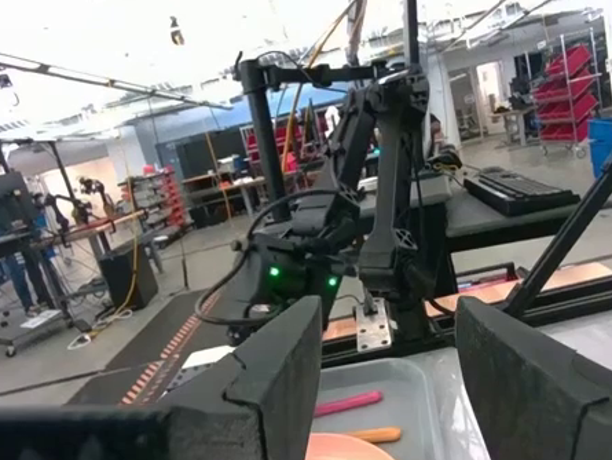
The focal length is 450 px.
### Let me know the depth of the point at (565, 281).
approximately 0.69 m

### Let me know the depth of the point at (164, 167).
approximately 5.37 m

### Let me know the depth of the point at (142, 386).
approximately 2.68 m

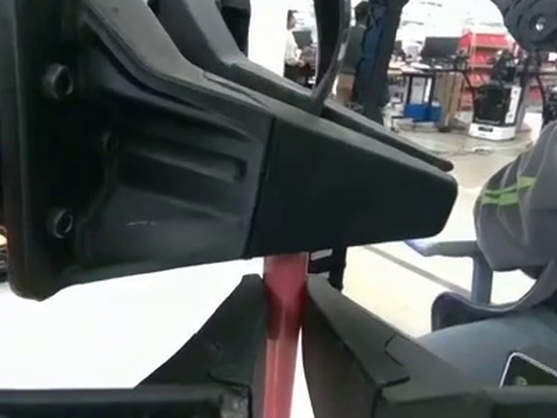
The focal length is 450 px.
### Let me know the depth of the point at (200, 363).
approximately 0.06 m

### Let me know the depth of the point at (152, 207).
approximately 0.09 m

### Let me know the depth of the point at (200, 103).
approximately 0.08 m

